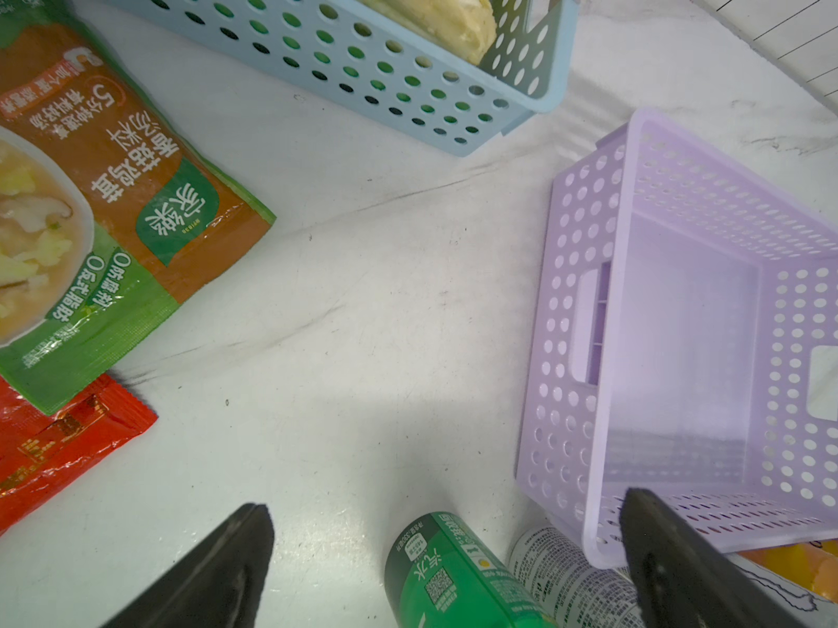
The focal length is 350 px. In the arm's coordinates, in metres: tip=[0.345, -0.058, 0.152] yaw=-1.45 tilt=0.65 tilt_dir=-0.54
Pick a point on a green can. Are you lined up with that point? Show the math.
Green can: pixel (448, 583)
Where the gripper would land, going straight down: (333, 409)
Offset right in the image ≈ 0.047 m
Offset up in the image ≈ -0.076 m
Image right, in the arm's axes = (cos(yaw), sin(yaw)) = (cos(-1.45), sin(-1.45)) = (0.121, -0.993)
Image up, in the arm's axes = (-sin(yaw), cos(yaw)) = (0.993, 0.121)
Move = offset right × image right + offset up × image up = 0.047 × (0.121, -0.993) + (-0.076) × (0.993, 0.121) = (-0.070, -0.056) m
Goal = tip + move = (0.345, -0.058) + (-0.070, -0.056) = (0.275, -0.114) m
Length of the move = √((-0.070)² + (-0.056)²) = 0.090 m
Lined up (within 0.02 m)? 0.090 ≥ 0.02, so no
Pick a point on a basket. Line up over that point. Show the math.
Basket: pixel (696, 391)
Where the gripper would land, going straight down: (333, 409)
Offset right in the image ≈ 0.362 m
Offset up in the image ≈ -0.016 m (as if seen from straight overhead; perspective puts the point's pixel above the landing spot)
Image right, in the arm's axes = (cos(yaw), sin(yaw)) = (cos(-1.45), sin(-1.45)) = (0.121, -0.993)
Image up, in the arm's axes = (-sin(yaw), cos(yaw)) = (0.993, 0.121)
Move = offset right × image right + offset up × image up = 0.362 × (0.121, -0.993) + (-0.016) × (0.993, 0.121) = (0.028, -0.361) m
Goal = tip + move = (0.345, -0.058) + (0.028, -0.361) = (0.373, -0.419) m
Length of the move = √(0.028² + (-0.361)²) = 0.362 m
Already lined up (within 0.02 m)? 0.362 ≥ 0.02, so no
